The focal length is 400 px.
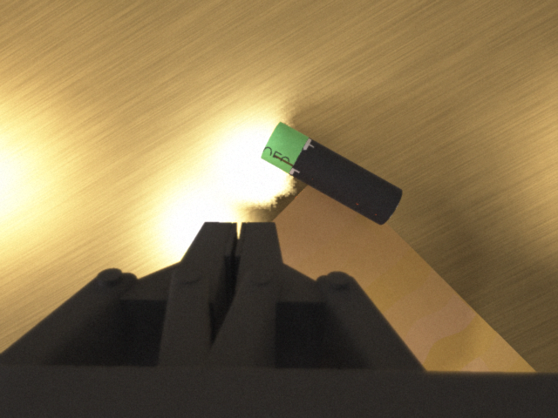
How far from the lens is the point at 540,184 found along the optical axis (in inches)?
8.28

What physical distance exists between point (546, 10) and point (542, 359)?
0.597ft

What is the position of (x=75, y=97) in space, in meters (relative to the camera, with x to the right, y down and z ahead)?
(-0.109, -0.060, 0.216)

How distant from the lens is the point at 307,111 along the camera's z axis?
0.694ft

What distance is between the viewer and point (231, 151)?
21.6 centimetres

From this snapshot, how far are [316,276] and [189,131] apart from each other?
0.342 feet

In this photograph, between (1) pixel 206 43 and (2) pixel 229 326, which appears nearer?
(2) pixel 229 326

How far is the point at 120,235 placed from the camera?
0.224 m

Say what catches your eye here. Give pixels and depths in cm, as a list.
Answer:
- battery (331, 173): 19.3 cm

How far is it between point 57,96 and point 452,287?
0.776ft

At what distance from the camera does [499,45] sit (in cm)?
20.4

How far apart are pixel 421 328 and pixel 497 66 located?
0.143m

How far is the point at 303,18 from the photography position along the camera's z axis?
0.678 ft

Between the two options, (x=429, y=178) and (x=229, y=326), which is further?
(x=429, y=178)

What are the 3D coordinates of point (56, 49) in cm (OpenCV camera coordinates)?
(-11.8, -8.5, 21.4)

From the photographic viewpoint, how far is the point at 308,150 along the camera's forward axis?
193mm

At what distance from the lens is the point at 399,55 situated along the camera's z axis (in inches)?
8.13
